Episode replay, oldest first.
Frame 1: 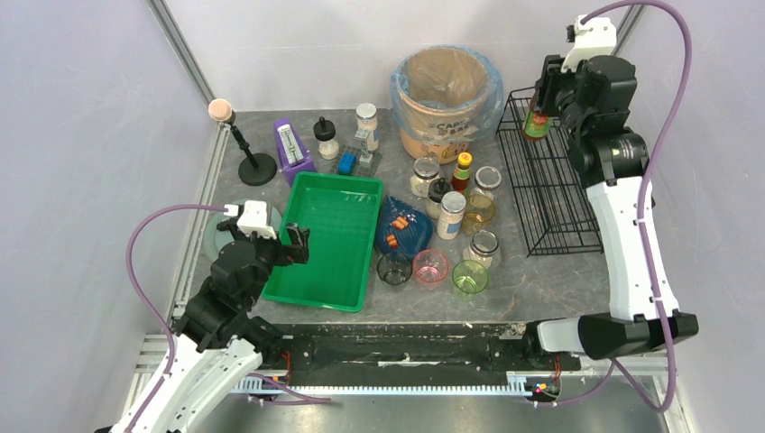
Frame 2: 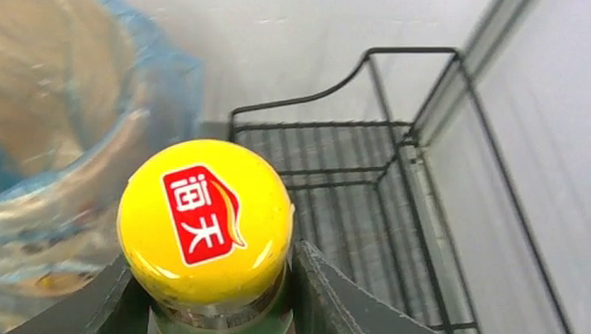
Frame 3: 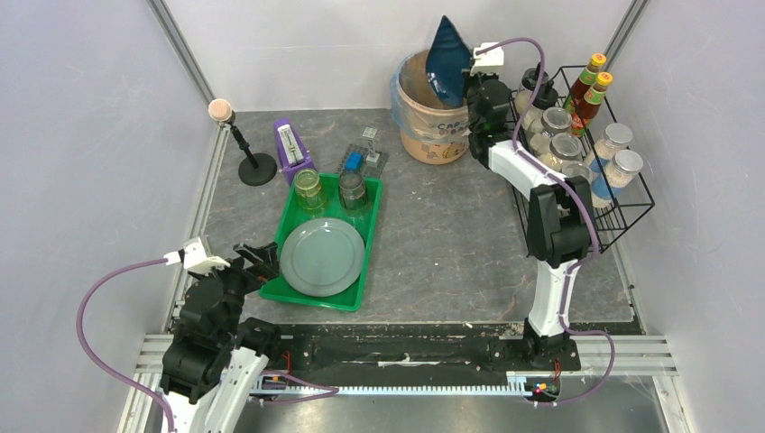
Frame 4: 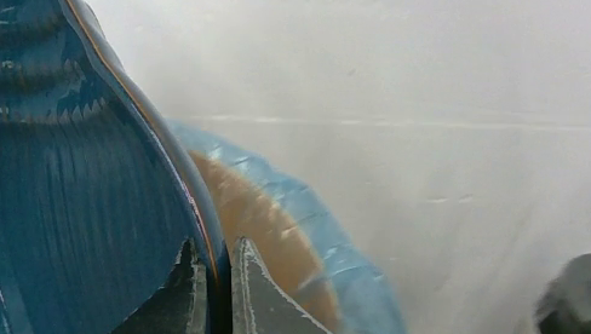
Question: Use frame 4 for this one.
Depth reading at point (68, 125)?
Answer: Approximately 6.7 inches.

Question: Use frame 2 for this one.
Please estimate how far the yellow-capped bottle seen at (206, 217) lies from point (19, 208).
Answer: That's roughly 11.8 inches.

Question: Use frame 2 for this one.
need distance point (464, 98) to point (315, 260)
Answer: Best guess: 23.5 inches.

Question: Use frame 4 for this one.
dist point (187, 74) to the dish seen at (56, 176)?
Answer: approx 5.2 inches

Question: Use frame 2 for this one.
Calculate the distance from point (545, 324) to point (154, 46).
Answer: Somewhere around 17.8 inches.

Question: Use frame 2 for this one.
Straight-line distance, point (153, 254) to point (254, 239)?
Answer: ~0.8 inches

